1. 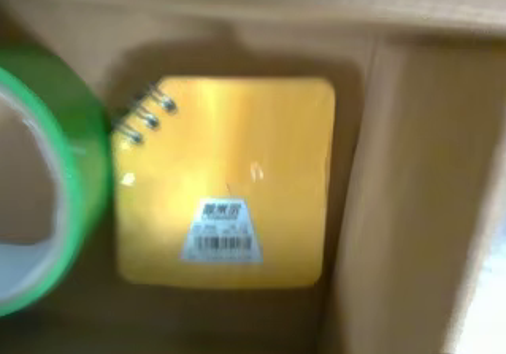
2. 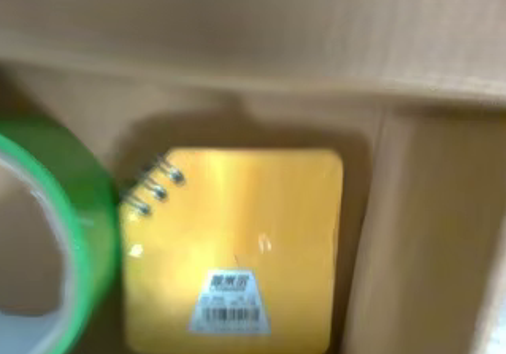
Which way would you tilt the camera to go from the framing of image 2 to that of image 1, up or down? down
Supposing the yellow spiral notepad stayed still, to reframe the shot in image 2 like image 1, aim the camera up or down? down
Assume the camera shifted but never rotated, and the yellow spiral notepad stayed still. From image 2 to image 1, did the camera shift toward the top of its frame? no
